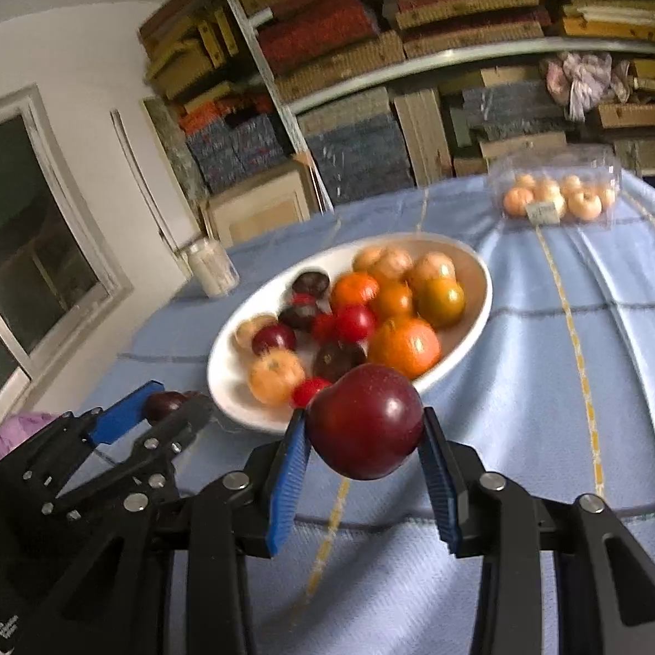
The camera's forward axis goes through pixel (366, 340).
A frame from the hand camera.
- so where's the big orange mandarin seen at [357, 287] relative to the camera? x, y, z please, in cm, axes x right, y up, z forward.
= (-0.5, 4.0, 29.2)
